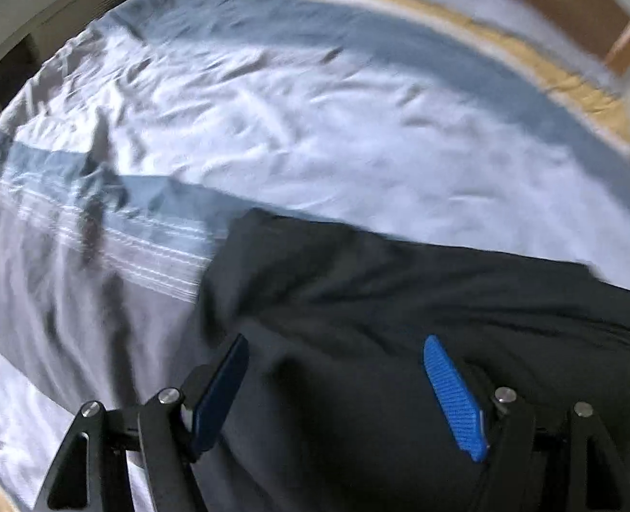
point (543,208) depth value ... 32.6 cm
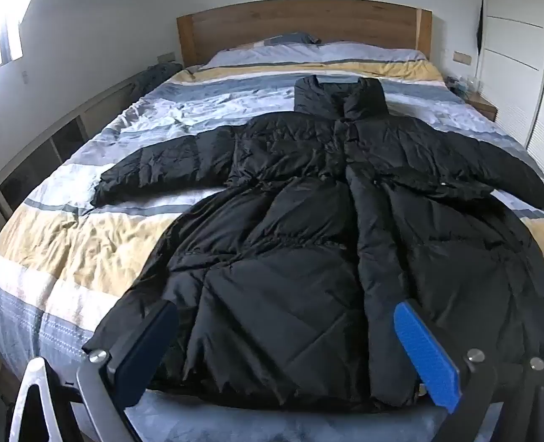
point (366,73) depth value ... 119.4 cm
